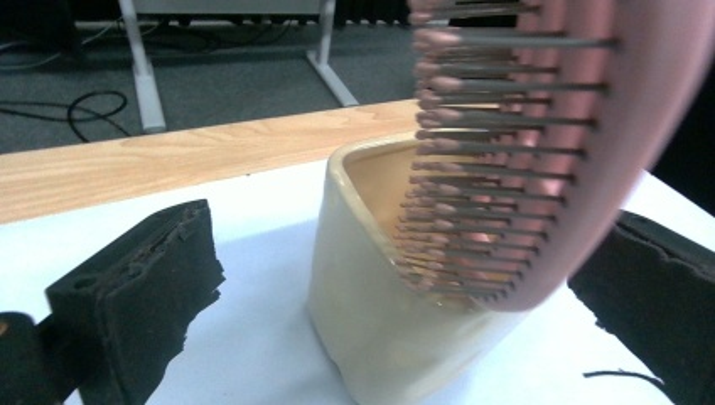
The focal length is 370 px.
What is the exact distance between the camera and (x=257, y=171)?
31.5 centimetres

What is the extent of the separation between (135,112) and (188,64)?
0.384 m

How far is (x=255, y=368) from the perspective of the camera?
186mm

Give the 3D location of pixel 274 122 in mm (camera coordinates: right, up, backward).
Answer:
(-84, 81, -368)

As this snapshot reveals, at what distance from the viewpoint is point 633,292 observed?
0.074 metres

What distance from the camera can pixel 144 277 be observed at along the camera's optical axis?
0.063 metres

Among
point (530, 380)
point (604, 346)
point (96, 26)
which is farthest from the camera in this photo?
point (96, 26)

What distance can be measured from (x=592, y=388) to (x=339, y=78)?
1634 millimetres

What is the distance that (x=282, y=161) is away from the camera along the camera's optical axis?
329 millimetres

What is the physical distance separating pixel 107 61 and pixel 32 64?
0.765ft

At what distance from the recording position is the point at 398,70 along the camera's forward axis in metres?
1.848

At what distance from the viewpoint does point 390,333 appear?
0.124 metres

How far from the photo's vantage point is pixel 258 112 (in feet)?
4.595

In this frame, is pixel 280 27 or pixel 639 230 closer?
pixel 639 230

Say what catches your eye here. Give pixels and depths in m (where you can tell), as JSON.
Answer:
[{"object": "pink hairbrush", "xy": [540, 152]}, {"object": "cup", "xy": [378, 321], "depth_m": 0.127}]

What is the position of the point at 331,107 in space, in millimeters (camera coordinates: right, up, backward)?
(-108, 395, -1508)

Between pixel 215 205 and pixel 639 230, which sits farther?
pixel 215 205

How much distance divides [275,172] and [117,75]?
1.483 metres
